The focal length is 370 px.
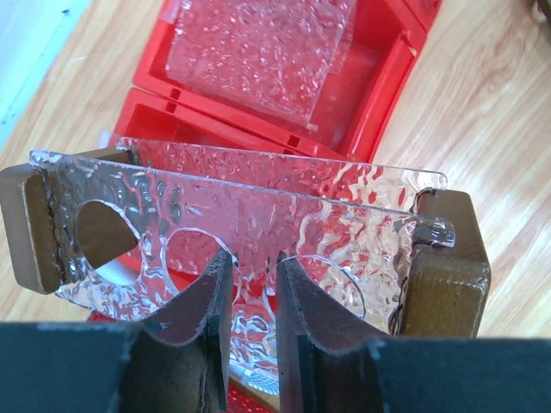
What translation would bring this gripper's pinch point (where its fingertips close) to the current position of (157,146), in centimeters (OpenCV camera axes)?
(-6.0, -5.3, 6.3)

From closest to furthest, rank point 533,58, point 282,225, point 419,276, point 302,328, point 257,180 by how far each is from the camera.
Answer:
1. point 302,328
2. point 419,276
3. point 282,225
4. point 257,180
5. point 533,58

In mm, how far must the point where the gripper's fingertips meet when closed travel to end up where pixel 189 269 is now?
28

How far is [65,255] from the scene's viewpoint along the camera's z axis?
17.1 cm

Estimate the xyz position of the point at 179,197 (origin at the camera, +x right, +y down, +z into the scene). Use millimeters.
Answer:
(-37, -3, 141)

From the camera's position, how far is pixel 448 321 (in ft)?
0.354

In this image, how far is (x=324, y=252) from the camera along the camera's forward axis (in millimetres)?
126

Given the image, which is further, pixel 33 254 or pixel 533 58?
pixel 533 58

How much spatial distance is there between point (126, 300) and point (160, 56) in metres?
0.174

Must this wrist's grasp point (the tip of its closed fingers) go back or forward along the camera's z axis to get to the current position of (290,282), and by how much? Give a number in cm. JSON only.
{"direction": "back", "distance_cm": 4.7}

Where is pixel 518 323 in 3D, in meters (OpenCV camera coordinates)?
(0.196, 0.095, 0.305)

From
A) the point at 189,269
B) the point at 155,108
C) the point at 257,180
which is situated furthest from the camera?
the point at 155,108

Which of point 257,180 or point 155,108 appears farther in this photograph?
point 155,108

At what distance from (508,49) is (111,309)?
34.1 centimetres

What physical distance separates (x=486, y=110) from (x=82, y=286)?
315 millimetres

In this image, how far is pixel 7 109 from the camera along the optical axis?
0.360m

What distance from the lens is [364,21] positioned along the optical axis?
272 mm

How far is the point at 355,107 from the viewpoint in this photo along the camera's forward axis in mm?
312

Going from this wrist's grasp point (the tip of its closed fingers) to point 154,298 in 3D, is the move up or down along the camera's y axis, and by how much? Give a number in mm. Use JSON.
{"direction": "down", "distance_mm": 22}

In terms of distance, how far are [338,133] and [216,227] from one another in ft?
0.660

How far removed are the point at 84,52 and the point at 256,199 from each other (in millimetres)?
319

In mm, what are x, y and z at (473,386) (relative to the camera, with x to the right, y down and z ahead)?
(17, 16, 32)

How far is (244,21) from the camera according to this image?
0.749 feet

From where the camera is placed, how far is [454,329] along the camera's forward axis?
0.355 feet

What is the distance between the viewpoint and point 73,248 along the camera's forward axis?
0.551 ft

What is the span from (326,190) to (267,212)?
64mm
